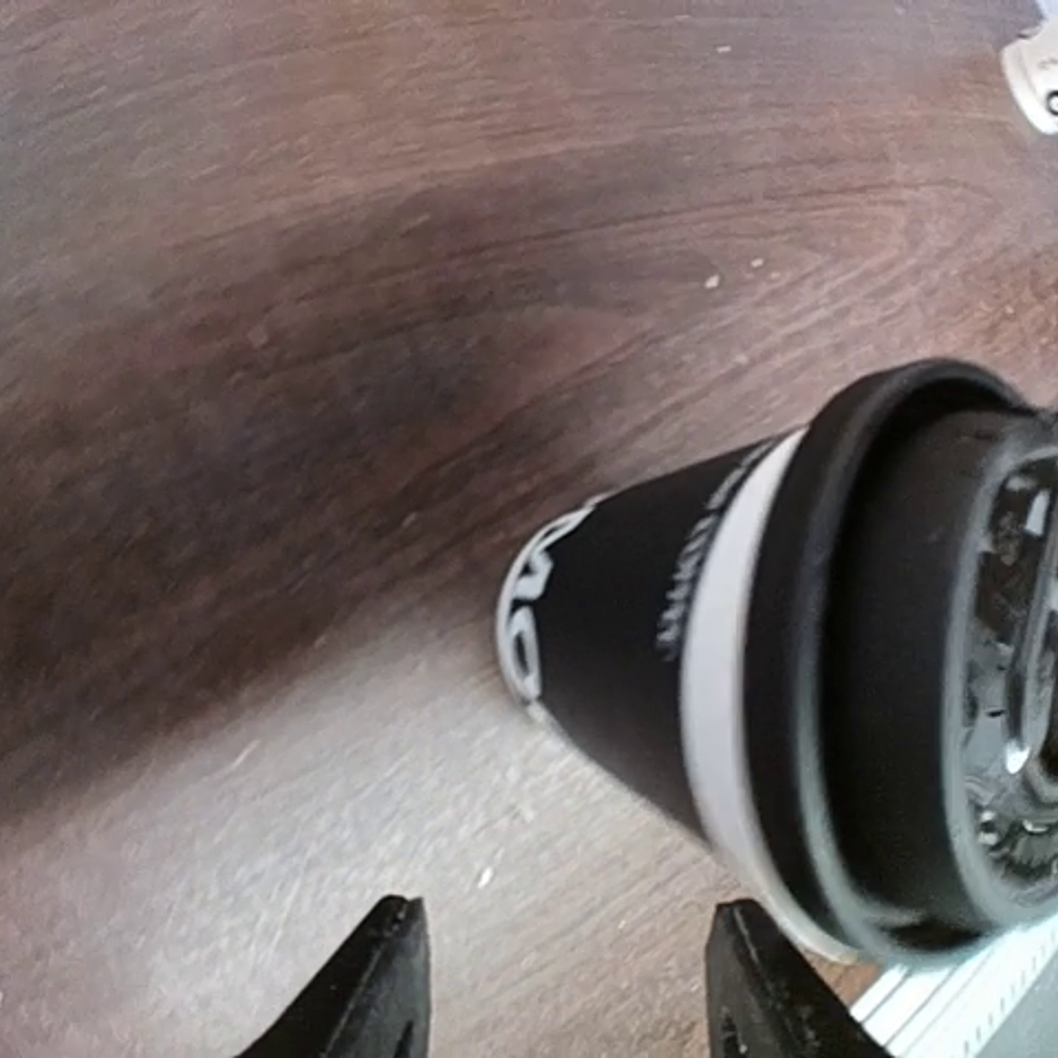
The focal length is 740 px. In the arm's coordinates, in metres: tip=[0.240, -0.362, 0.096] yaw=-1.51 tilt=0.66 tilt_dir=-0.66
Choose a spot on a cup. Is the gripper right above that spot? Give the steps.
Cup: pixel (847, 640)
Where the gripper would land: (405, 788)
Error right in the picture ≈ 0.020 m
Error up in the picture ≈ 0.042 m
Picture right, in the arm's axes = (cos(yaw), sin(yaw)) = (cos(-1.51), sin(-1.51)) = (0.061, -0.998)
Picture up, in the arm's axes = (-sin(yaw), cos(yaw)) = (0.998, 0.061)
Move = error right × picture right + error up × picture up = 0.020 × (0.061, -0.998) + 0.042 × (0.998, 0.061) = (0.043, -0.017) m
Goal = tip + move = (0.240, -0.362) + (0.043, -0.017) = (0.283, -0.379) m
Distance to move = √(0.043² + (-0.017)²) = 0.046 m
Lined up (within 0.02 m)? 0.046 ≥ 0.02, so no
